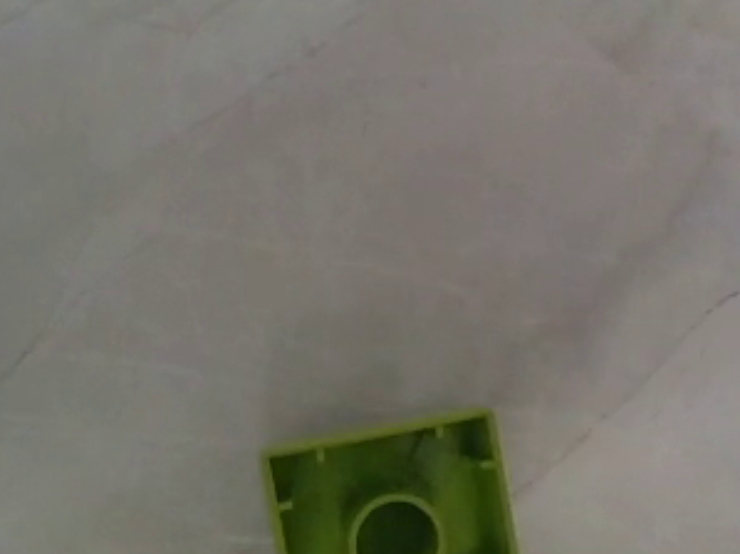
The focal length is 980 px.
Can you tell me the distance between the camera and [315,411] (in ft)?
0.49

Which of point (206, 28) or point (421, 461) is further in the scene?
point (206, 28)

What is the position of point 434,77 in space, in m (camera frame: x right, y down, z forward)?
(0.011, -0.032, 0.157)

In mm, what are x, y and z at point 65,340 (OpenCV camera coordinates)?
(-45, 10, 149)

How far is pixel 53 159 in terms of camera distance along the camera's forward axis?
0.15m

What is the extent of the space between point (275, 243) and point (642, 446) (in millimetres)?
67

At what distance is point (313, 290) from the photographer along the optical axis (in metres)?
0.15

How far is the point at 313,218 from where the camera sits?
0.503ft

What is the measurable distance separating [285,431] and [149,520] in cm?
2.4

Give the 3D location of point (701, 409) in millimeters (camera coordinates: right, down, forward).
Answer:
(55, 22, 155)

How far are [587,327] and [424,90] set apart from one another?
4.6 centimetres

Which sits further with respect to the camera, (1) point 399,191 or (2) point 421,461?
(1) point 399,191

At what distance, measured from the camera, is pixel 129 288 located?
15.1 cm

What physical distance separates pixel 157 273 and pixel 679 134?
87mm

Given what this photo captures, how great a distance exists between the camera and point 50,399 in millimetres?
148

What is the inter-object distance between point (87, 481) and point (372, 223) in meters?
0.06

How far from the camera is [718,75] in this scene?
0.527 ft

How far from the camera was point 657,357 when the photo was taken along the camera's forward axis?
155 millimetres

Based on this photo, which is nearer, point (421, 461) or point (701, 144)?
point (421, 461)

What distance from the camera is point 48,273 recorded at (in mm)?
150

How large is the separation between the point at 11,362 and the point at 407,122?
7.0 cm
